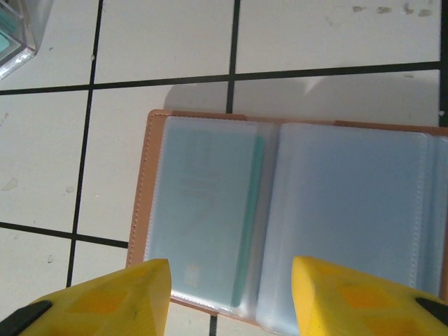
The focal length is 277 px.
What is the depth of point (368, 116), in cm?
13.0
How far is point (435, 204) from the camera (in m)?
0.113
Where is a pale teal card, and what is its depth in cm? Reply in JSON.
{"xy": [204, 209], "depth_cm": 14.2}
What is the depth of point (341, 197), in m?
0.124
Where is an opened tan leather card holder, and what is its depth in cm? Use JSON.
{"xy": [139, 209], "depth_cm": 15.9}
